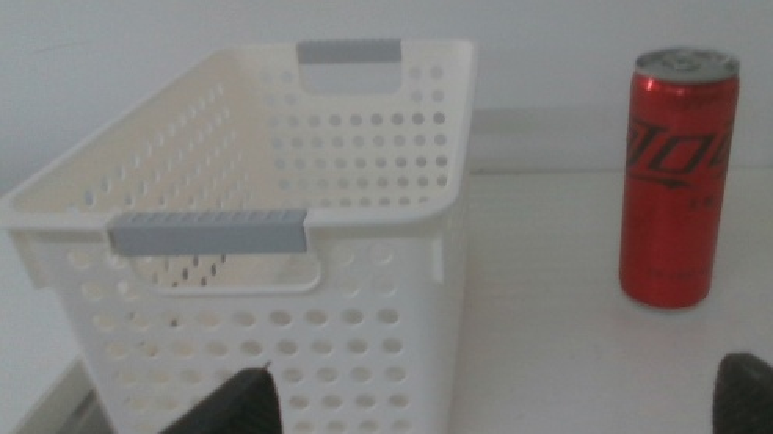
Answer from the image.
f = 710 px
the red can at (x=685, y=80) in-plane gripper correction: Right: 10.1 centimetres / up: 0.9 centimetres
